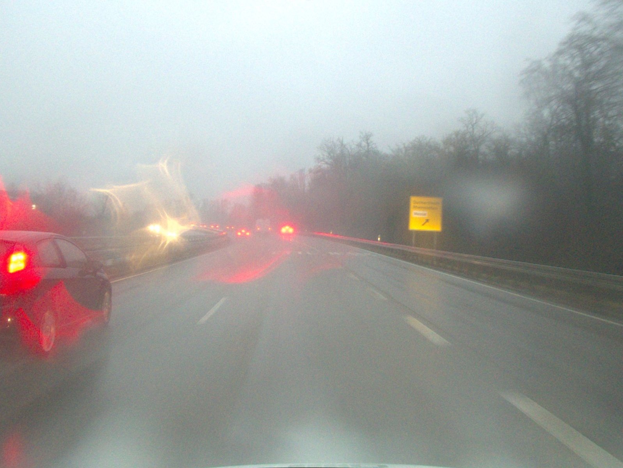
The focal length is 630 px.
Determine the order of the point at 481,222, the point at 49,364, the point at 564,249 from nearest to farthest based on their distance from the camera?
the point at 49,364 < the point at 564,249 < the point at 481,222

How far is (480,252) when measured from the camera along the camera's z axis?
4307cm

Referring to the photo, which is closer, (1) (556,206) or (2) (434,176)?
(1) (556,206)

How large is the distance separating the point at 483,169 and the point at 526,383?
37997 millimetres

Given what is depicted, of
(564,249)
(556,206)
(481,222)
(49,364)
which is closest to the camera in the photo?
(49,364)

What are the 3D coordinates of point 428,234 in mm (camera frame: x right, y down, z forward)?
(8121, 71, 43741)

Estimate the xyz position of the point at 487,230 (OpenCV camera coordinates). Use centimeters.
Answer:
(1205, -21, 4308)

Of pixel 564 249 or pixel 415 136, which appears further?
pixel 415 136

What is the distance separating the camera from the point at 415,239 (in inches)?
1725

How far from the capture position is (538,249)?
92.8ft

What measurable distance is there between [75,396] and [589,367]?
19.1ft

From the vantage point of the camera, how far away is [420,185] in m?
43.7

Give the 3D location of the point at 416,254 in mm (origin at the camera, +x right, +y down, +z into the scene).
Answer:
(7261, 1344, 43773)

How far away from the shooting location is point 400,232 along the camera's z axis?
144 ft

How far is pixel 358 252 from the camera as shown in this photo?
4429 centimetres

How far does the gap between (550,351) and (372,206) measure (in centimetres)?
3607

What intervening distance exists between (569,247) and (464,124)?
18.6 m

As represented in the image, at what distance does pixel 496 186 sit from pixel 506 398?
38580mm

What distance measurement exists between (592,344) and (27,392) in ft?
24.7

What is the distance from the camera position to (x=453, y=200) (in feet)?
143

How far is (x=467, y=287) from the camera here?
43.2 metres

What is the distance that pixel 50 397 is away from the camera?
5.80 meters

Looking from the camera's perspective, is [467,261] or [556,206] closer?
[556,206]
